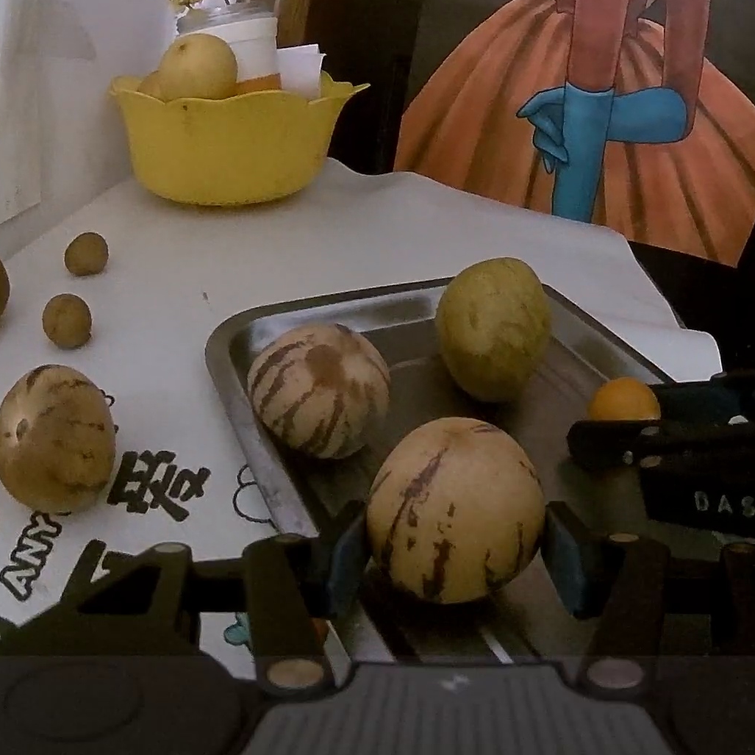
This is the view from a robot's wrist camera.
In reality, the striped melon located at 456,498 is 47 mm wide.
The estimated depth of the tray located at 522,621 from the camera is 160 mm.
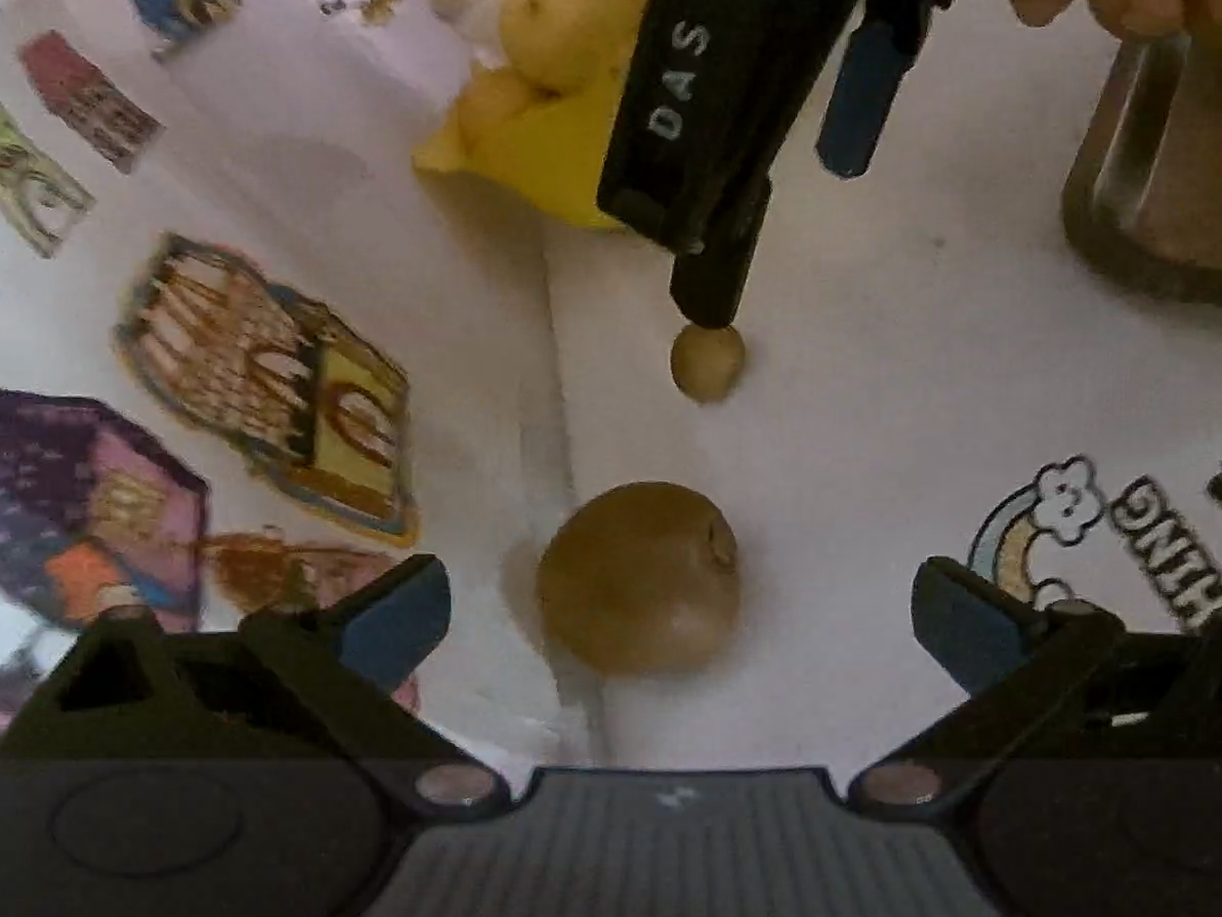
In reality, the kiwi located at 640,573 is 59 mm wide.
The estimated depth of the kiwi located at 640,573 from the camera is 206 mm.
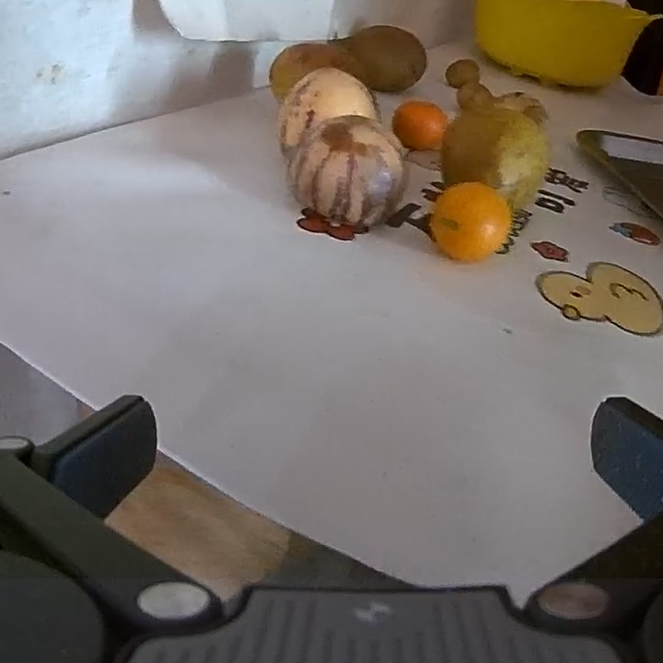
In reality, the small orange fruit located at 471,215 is 34 mm wide.
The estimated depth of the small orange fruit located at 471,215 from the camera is 279 mm.
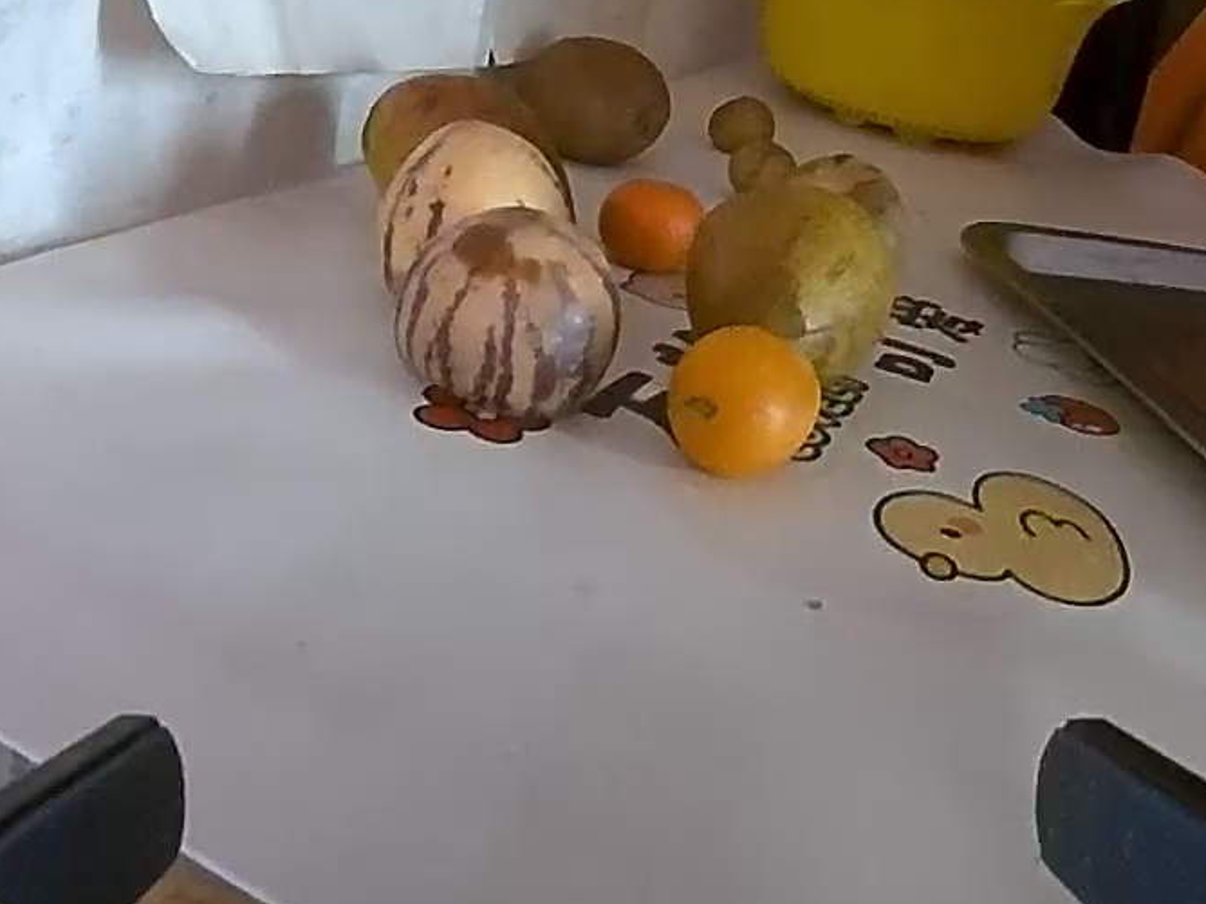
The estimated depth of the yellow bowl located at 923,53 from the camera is 647 mm.
